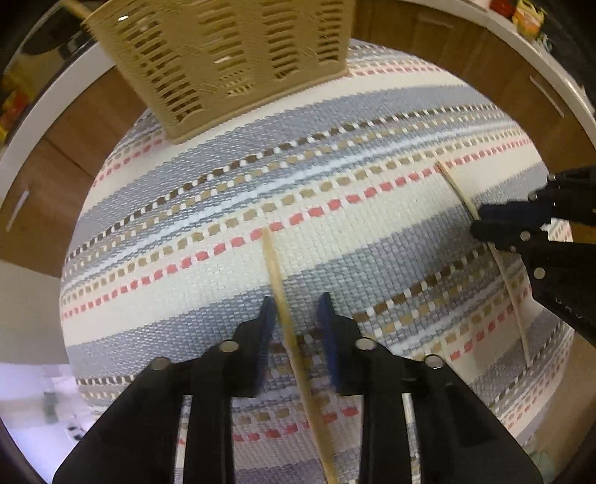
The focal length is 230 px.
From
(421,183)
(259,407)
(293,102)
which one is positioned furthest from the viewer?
(293,102)

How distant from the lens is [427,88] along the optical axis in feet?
0.554

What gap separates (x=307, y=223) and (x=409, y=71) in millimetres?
218

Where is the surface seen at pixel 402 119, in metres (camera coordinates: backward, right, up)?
(-0.158, 0.089, 0.108)

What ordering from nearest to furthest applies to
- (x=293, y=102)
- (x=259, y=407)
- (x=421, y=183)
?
(x=259, y=407), (x=421, y=183), (x=293, y=102)

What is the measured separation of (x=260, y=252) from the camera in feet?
0.456

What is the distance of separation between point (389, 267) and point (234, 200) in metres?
0.110

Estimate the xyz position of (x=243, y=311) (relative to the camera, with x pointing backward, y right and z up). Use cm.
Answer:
(-13.1, -3.3, -3.9)

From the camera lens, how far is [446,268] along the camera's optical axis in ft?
0.421

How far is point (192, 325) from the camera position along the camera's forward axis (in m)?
0.130

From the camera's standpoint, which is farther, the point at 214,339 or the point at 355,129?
the point at 355,129

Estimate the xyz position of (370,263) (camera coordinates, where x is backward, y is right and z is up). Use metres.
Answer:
(-0.133, 0.043, -0.010)

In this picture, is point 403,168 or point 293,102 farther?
point 293,102

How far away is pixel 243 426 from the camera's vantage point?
11.2 cm

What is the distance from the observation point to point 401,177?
0.477ft

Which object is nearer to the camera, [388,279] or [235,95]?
[388,279]

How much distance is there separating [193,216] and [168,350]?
0.096 m

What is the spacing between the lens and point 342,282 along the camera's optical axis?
13.2cm

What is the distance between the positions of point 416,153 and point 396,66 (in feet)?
0.444

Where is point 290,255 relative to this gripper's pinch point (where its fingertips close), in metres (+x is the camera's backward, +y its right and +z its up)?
(-0.007, -0.004, 0.030)

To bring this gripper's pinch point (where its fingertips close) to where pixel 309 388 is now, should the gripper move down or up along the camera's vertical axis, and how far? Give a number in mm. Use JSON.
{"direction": "down", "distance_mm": 49}

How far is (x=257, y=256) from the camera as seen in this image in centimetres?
13.9

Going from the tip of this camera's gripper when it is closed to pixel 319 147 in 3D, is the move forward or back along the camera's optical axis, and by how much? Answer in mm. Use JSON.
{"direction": "forward", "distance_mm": 24}

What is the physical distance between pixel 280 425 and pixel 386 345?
8.4 centimetres

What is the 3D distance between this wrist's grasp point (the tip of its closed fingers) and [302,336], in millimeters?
18

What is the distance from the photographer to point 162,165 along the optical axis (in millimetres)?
163

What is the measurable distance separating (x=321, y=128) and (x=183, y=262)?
0.462 feet
